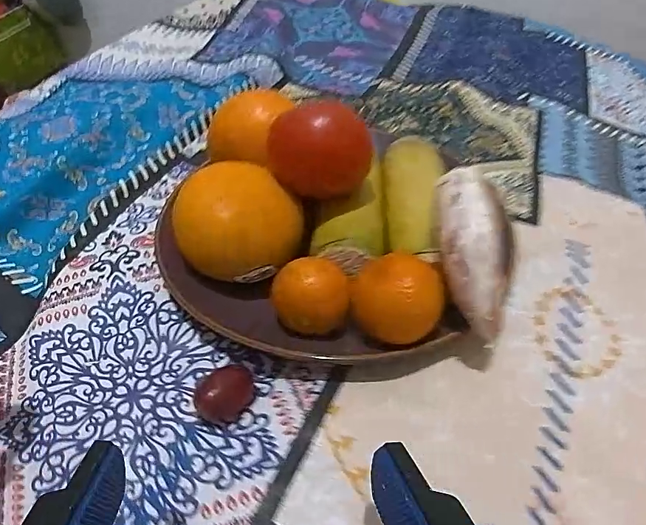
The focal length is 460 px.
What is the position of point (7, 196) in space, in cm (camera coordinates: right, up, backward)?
(-22.0, 5.7, -26.9)

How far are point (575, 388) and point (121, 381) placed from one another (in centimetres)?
21.6

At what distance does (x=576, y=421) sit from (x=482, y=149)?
8.66 inches

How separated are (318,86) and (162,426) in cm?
34.6

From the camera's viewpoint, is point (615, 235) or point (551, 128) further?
point (551, 128)

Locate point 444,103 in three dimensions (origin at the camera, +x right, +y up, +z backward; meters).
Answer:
(0.111, 0.143, -0.382)

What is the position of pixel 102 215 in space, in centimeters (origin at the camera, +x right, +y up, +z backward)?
(-13.5, 3.3, -26.1)

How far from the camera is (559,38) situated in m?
0.46

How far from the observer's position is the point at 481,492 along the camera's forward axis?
0.16 m

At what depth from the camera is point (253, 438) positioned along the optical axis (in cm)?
16.9

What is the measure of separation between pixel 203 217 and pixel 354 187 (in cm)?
7.1

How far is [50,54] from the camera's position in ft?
4.21

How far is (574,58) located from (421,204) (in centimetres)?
40.2

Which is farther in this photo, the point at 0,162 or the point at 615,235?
the point at 0,162

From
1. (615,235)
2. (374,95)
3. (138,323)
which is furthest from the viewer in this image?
(374,95)

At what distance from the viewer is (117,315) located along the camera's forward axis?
0.708ft

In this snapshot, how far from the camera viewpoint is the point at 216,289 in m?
0.22

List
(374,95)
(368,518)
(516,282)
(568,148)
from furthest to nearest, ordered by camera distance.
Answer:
(374,95) > (568,148) > (516,282) > (368,518)

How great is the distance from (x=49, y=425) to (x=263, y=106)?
19.4cm

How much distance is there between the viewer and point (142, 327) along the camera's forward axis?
20.8 cm

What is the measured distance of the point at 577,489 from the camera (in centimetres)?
15.5

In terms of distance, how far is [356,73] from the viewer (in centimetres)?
44.0

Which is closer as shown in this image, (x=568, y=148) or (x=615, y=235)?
(x=615, y=235)
